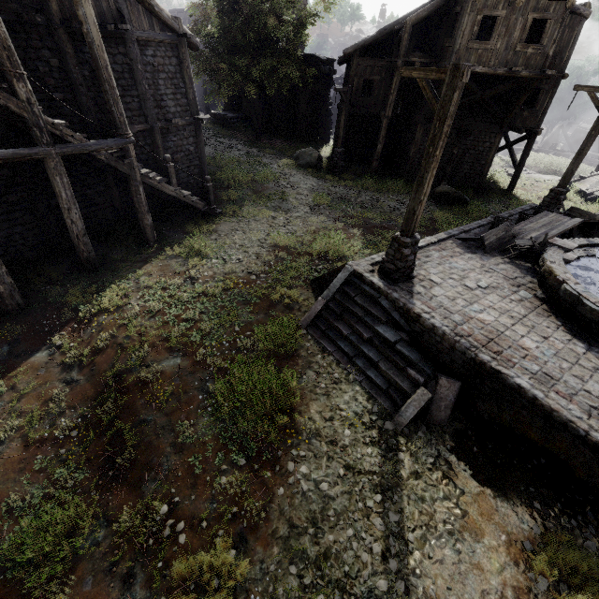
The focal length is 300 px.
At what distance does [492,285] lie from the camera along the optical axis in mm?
8562

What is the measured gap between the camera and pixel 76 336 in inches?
326

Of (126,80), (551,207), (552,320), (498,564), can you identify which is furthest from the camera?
(551,207)

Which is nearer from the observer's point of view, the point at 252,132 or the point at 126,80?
the point at 126,80

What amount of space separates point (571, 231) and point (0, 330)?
17959 mm

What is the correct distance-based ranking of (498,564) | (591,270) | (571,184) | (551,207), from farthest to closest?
(571,184) > (551,207) > (591,270) > (498,564)

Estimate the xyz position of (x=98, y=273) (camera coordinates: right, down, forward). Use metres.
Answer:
(-6.81, -0.87, 10.16)

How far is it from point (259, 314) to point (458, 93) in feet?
23.3

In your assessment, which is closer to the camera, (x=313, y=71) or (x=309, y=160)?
(x=309, y=160)

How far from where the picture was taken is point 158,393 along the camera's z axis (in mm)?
6863

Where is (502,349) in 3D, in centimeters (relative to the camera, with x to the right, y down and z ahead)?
(443, 110, 655)

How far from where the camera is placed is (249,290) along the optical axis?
1011 centimetres

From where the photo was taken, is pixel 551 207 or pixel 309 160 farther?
pixel 309 160

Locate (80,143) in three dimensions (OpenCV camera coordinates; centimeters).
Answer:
(-642, -456, 877)

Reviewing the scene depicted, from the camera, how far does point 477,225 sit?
11797 millimetres

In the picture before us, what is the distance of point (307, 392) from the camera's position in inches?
280

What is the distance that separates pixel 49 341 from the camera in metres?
8.17

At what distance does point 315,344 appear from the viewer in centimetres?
836

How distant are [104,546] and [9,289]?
7.32 meters

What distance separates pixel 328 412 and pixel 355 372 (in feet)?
4.43

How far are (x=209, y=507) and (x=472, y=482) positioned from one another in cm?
494

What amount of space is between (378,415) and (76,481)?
6.31 metres

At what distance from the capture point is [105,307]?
8906 millimetres
